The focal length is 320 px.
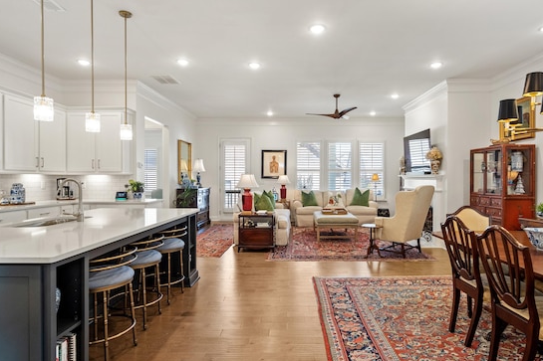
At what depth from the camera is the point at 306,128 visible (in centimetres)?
919

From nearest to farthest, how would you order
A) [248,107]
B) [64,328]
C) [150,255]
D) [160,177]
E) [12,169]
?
[64,328] < [150,255] < [12,169] < [248,107] < [160,177]

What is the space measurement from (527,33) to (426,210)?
2.70m

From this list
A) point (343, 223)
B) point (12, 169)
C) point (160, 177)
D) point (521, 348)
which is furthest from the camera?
point (160, 177)

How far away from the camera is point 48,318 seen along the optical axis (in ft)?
5.38

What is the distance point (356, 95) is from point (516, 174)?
10.8ft

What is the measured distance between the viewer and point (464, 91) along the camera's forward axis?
215 inches

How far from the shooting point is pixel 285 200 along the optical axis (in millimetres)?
8540

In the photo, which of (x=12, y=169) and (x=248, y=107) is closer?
(x=12, y=169)

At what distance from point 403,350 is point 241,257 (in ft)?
10.5

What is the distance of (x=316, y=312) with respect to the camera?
9.83 ft

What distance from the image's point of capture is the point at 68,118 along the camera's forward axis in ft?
17.9

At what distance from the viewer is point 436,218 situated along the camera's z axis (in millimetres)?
5941

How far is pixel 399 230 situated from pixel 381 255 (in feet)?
1.67

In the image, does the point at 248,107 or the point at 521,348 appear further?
the point at 248,107

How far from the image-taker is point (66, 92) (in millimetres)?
5819

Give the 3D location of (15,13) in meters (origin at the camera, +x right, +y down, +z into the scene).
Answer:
(-2.61, -1.71, 3.39)

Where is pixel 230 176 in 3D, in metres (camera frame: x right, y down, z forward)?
(-1.17, -0.12, 9.33)

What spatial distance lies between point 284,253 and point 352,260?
3.76ft

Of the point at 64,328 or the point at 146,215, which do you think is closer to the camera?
the point at 64,328

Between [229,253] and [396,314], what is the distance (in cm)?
315

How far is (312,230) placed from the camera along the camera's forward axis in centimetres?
762

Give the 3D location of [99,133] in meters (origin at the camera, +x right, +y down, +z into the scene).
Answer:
(-2.88, -0.79, 5.48)
